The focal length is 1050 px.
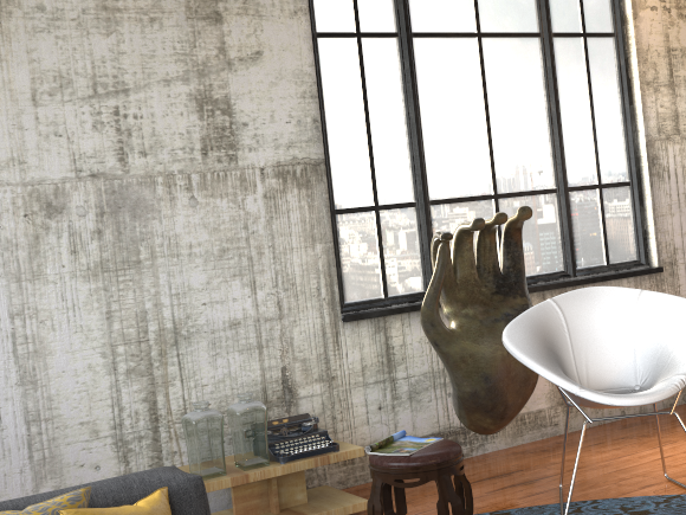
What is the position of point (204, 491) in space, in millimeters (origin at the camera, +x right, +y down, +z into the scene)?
(-396, 669, 3027)

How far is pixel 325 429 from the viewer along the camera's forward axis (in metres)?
5.94

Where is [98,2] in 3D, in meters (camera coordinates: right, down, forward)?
(-1.25, -1.30, 5.38)

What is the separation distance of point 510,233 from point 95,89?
2.41 metres

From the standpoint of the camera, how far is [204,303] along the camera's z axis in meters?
5.61

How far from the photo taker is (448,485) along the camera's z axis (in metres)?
4.52

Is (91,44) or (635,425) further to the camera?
(635,425)

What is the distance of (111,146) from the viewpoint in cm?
539

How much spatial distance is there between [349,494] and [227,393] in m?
0.84

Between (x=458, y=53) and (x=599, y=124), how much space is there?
122 centimetres

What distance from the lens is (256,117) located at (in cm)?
578

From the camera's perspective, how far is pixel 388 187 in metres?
6.30

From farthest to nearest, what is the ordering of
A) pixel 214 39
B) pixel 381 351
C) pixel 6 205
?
1. pixel 381 351
2. pixel 214 39
3. pixel 6 205

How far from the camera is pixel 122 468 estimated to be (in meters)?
5.39

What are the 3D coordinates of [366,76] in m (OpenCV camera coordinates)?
(0.14, -1.08, 6.25)

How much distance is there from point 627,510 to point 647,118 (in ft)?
10.5

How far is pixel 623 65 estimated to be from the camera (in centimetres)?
720

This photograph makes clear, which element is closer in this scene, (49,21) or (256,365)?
(49,21)

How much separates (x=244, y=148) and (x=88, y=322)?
1.26m

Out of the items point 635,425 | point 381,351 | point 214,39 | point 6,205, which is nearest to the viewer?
point 6,205

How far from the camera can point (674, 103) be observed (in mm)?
7319

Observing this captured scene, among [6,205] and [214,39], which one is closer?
[6,205]

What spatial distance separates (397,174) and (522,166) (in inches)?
37.6
